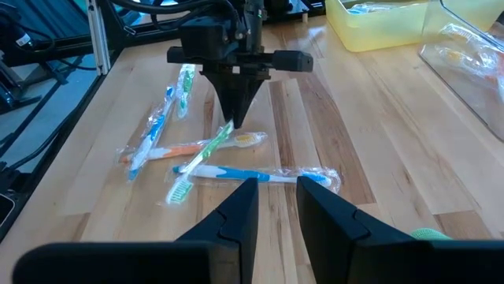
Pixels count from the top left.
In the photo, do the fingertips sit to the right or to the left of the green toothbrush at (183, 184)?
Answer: right
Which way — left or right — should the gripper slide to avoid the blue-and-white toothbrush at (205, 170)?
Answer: right
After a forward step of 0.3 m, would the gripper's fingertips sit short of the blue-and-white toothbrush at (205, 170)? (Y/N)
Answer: N
